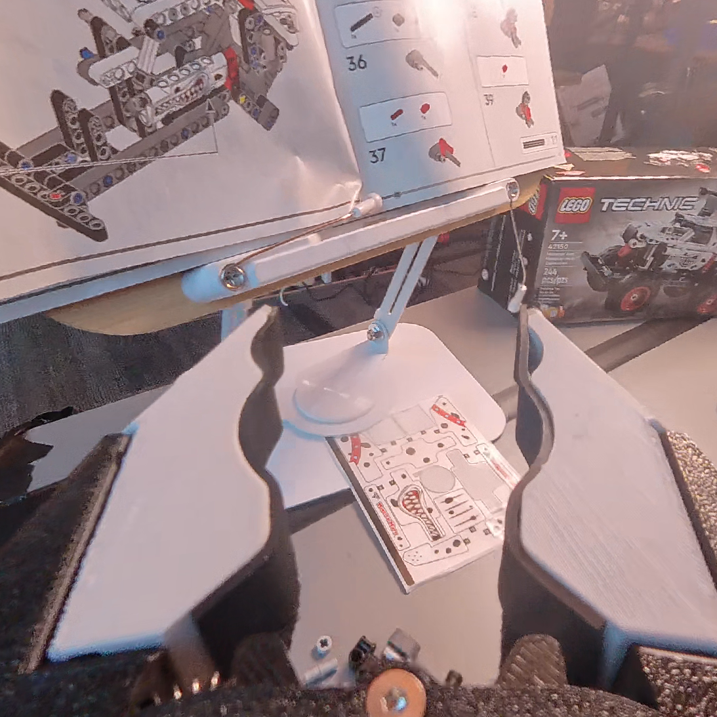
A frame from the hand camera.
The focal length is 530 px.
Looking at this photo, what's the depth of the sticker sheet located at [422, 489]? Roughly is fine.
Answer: Somewhere near 13 in.
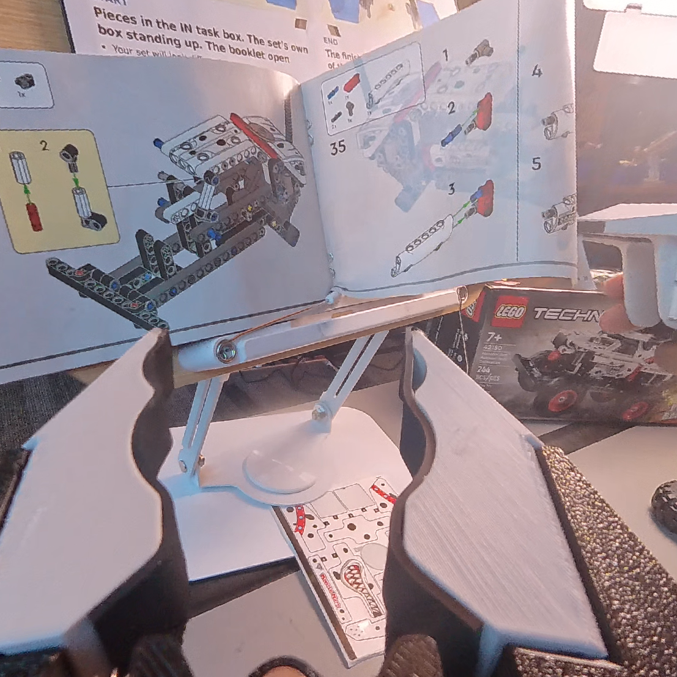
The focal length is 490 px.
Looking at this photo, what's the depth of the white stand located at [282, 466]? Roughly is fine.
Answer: Somewhere near 16 in.
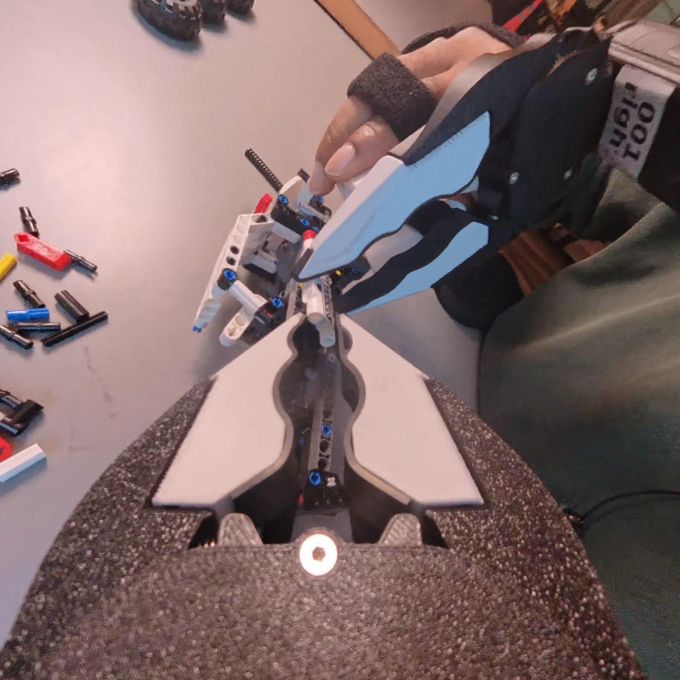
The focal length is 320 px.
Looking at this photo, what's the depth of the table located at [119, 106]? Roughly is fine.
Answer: Somewhere near 9 in.
